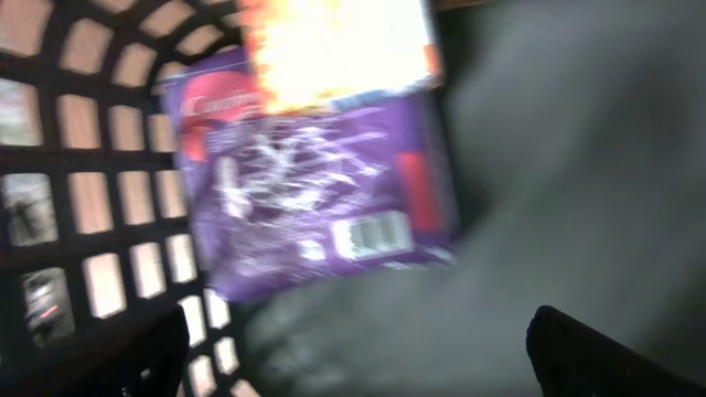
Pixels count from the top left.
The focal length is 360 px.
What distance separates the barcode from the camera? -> 172 millimeters
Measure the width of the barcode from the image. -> 21 millimeters
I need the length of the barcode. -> 37 millimeters
